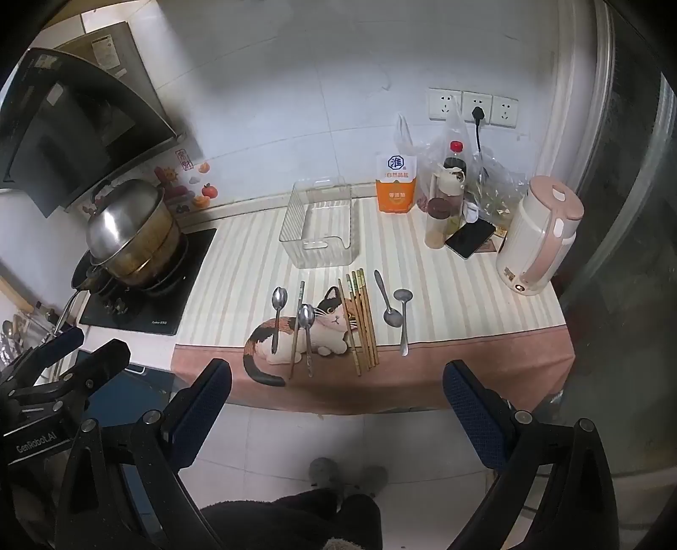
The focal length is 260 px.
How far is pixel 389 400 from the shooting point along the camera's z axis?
527mm

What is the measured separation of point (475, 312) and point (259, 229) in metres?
0.664

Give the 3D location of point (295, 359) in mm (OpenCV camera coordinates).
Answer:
(-88, 145, 550)

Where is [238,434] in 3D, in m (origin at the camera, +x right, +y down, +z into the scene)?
(-0.510, 0.744, 1.160)

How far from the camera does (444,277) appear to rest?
1.928ft

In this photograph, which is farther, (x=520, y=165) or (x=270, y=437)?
(x=270, y=437)

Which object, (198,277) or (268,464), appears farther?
(268,464)

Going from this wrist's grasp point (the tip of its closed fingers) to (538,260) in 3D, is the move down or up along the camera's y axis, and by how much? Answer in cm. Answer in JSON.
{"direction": "up", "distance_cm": 10.1}

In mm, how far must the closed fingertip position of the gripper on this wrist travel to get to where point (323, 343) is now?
435

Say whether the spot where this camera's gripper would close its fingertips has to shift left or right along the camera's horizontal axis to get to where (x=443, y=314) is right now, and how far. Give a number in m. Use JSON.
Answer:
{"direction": "right", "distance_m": 0.240}

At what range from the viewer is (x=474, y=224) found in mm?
629

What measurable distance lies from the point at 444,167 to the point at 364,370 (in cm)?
51.4

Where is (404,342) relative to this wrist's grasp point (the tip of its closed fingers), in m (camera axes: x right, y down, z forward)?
(0.143, 0.066, 0.400)

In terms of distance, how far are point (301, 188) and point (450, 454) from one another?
1277mm

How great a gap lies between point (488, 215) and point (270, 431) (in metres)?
1.296

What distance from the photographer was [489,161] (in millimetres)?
533

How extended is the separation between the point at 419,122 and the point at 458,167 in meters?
0.173

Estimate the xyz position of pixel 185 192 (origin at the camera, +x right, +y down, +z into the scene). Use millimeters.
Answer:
(-569, -382, 816)

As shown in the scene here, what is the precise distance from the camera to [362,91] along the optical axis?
50.8 cm

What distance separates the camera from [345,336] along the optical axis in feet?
1.824

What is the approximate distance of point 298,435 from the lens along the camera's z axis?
3.686ft

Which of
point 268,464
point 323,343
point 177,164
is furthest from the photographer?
point 268,464

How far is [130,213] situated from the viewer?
1.830ft

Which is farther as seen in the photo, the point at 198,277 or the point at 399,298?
the point at 198,277

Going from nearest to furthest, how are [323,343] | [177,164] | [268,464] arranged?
[323,343] < [177,164] < [268,464]

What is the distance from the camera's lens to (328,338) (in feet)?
1.842

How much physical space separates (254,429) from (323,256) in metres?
1.025
